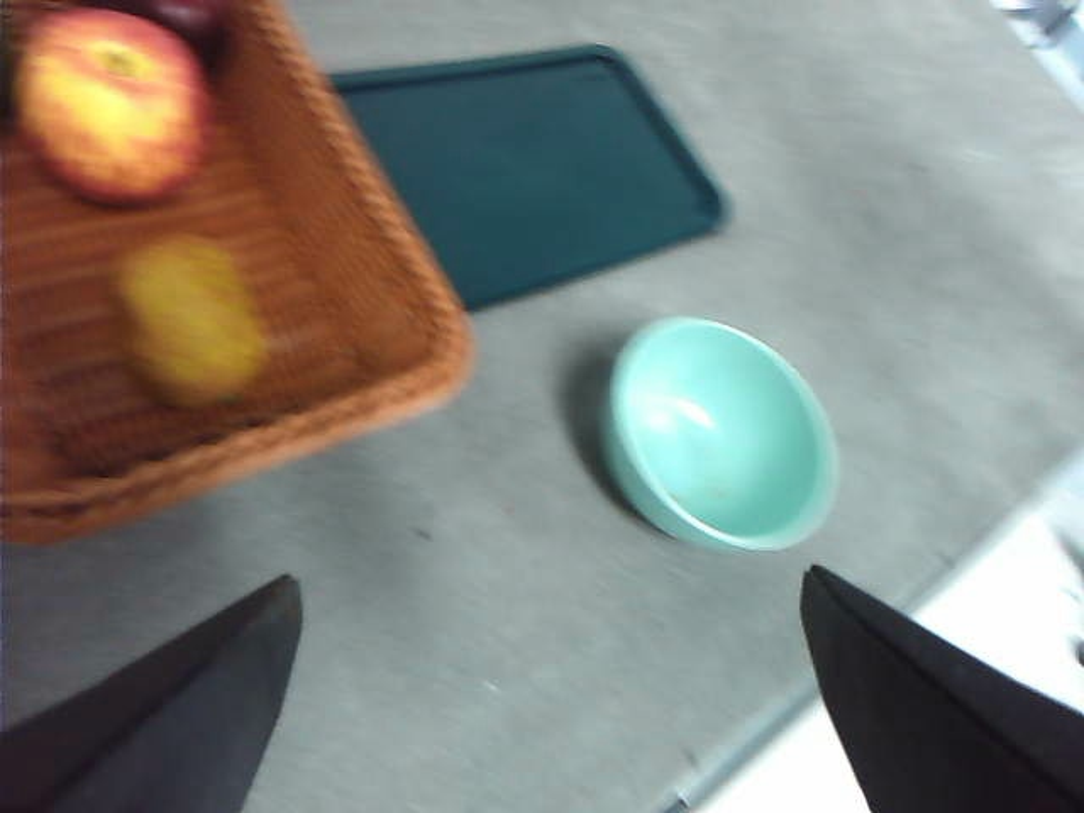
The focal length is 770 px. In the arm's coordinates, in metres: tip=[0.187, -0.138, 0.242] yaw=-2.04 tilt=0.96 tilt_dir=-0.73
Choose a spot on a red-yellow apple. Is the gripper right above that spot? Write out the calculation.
Red-yellow apple: at (110, 94)
Spot straight below the gripper: (363, 769)
Offset right in the picture ≈ -0.139 m
Offset up in the picture ≈ 0.223 m
Picture right, in the arm's axes = (cos(yaw), sin(yaw)) = (cos(-2.04), sin(-2.04)) = (-0.452, -0.892)
Picture up, in the arm's axes = (-sin(yaw), cos(yaw)) = (0.892, -0.452)
Move = offset right × picture right + offset up × picture up = -0.139 × (-0.452, -0.892) + 0.223 × (0.892, -0.452) = (0.262, 0.023) m
Target = tip + move = (0.187, -0.138) + (0.262, 0.023) = (0.449, -0.115) m
Length of the move = √(0.262² + 0.023²) = 0.263 m
Lined up (within 0.02 m)? 0.263 ≥ 0.02, so no
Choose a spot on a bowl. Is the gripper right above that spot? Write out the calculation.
Bowl: at (717, 432)
Spot straight below the gripper: (363, 769)
Offset right in the picture ≈ 0.173 m
Offset up in the picture ≈ 0.177 m
Picture right, in the arm's axes = (cos(yaw), sin(yaw)) = (cos(-2.04), sin(-2.04)) = (-0.452, -0.892)
Picture up, in the arm's axes = (-sin(yaw), cos(yaw)) = (0.892, -0.452)
Move = offset right × picture right + offset up × picture up = 0.173 × (-0.452, -0.892) + 0.177 × (0.892, -0.452) = (0.080, -0.234) m
Target = tip + move = (0.187, -0.138) + (0.080, -0.234) = (0.267, -0.372) m
Length of the move = √(0.080² + (-0.234)²) = 0.247 m
Lined up (within 0.02 m)? 0.247 ≥ 0.02, so no
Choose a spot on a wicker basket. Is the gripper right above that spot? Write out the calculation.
Wicker basket: at (359, 309)
Spot straight below the gripper: (363, 769)
Offset right in the picture ≈ -0.032 m
Offset up in the picture ≈ 0.190 m
Picture right, in the arm's axes = (cos(yaw), sin(yaw)) = (cos(-2.04), sin(-2.04)) = (-0.452, -0.892)
Picture up, in the arm's axes = (-sin(yaw), cos(yaw)) = (0.892, -0.452)
Move = offset right × picture right + offset up × picture up = -0.032 × (-0.452, -0.892) + 0.190 × (0.892, -0.452) = (0.184, -0.057) m
Target = tip + move = (0.187, -0.138) + (0.184, -0.057) = (0.371, -0.195) m
Length of the move = √(0.184² + (-0.057)²) = 0.193 m
Lined up (within 0.02 m)? 0.193 ≥ 0.02, so no
